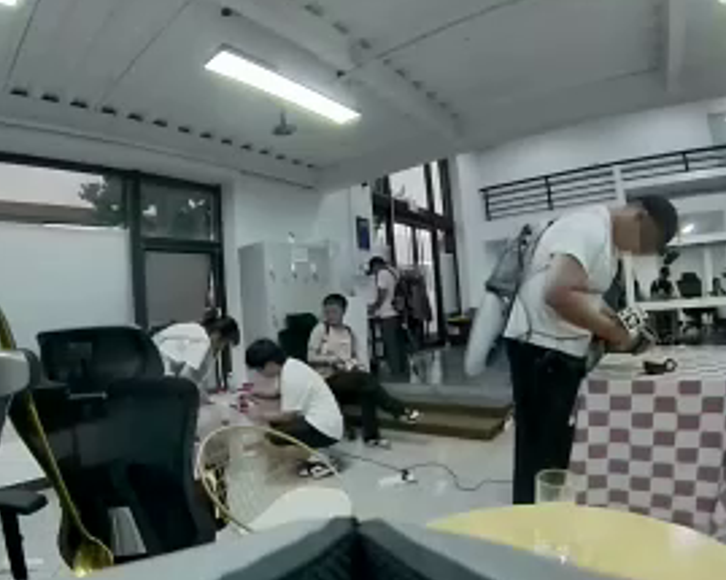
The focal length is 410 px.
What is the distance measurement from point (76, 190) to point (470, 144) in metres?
3.85

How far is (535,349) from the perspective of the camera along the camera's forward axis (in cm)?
166.7

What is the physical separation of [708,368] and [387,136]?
12.031ft

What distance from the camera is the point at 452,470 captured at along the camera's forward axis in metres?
2.62

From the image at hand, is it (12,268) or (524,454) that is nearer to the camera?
(524,454)

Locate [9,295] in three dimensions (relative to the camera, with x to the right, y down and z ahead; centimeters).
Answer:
(-294.1, 0.3, 275.8)

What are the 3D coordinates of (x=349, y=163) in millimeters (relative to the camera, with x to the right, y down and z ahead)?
(-158, -1538, 4859)

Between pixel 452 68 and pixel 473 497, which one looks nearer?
pixel 473 497

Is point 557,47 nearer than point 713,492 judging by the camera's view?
No

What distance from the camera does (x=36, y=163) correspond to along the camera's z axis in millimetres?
2984

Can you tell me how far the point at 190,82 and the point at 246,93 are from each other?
1.587 ft

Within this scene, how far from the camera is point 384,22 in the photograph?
8.032 feet

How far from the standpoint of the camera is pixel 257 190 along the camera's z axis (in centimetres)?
450.9

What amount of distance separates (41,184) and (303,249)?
2.64m

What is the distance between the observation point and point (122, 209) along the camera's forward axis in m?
3.62

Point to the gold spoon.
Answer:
(90,551)

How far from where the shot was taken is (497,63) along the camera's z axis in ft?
9.77

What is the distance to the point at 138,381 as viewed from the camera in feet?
3.18
